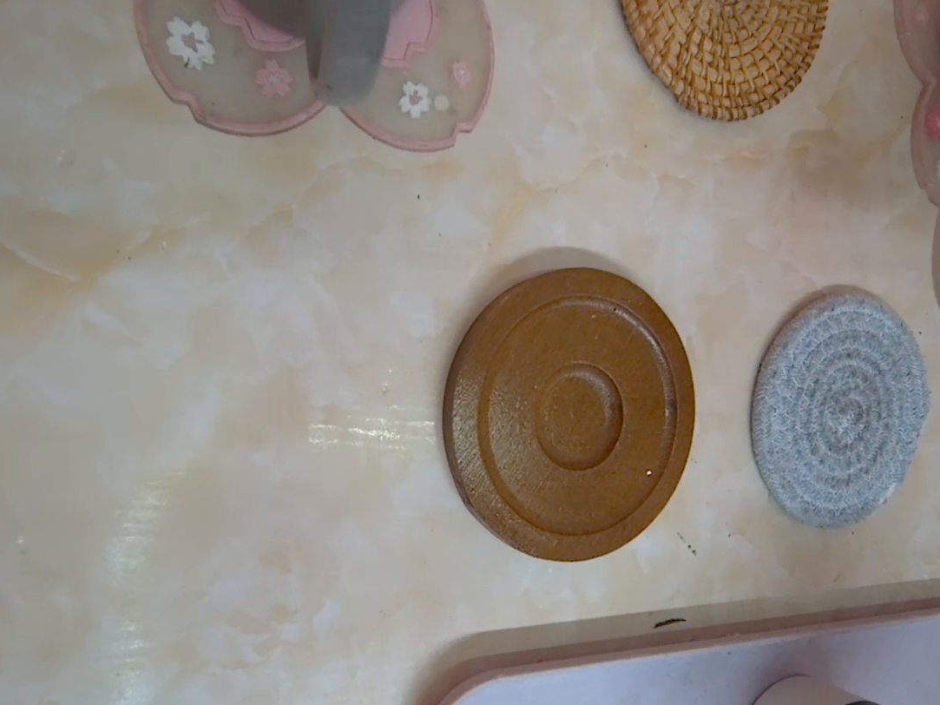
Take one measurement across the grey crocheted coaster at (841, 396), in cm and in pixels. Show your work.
Real size ≈ 10.6 cm
Edges: (802, 520), (873, 297)
Size in pixels = √((873 - 802)² + (520 - 297)²) = 234 px
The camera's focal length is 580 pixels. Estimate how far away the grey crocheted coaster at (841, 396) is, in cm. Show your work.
Distance = focal length · real size / size in pixels = 580 · 10.6 / 234 = 26.3 cm
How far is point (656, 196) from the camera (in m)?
0.25
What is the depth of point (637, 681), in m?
0.26
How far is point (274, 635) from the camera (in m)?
0.21
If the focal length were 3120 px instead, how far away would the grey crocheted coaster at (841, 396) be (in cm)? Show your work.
Distance = focal length · real size / size in pixels = 3120 · 10.6 / 234 = 141.3 cm
